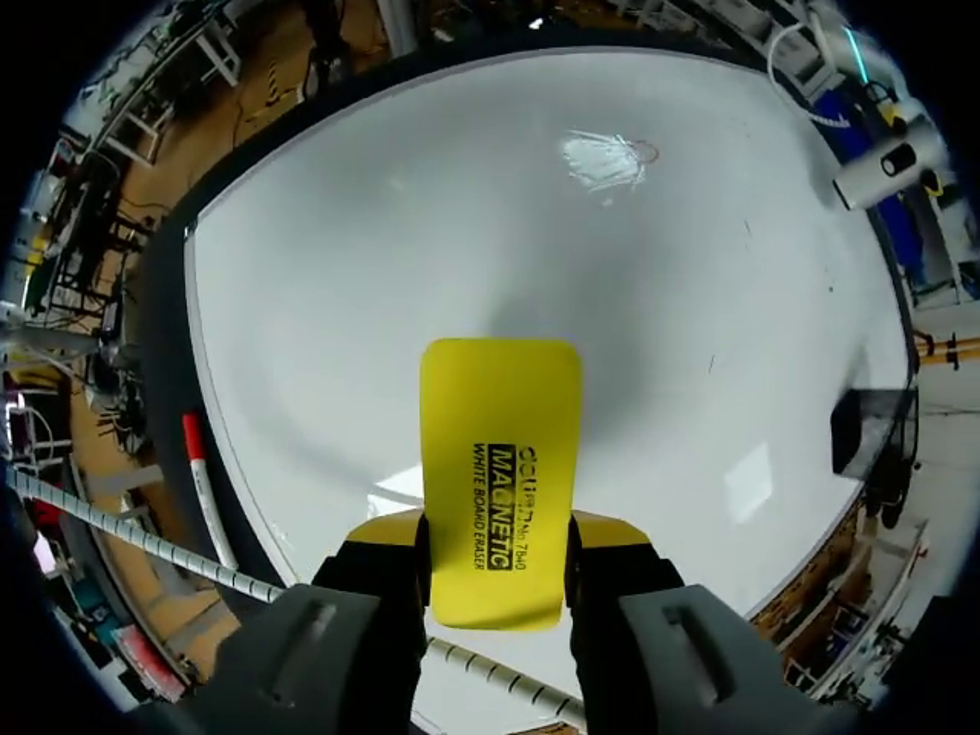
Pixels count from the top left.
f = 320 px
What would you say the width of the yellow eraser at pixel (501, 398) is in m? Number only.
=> 0.05
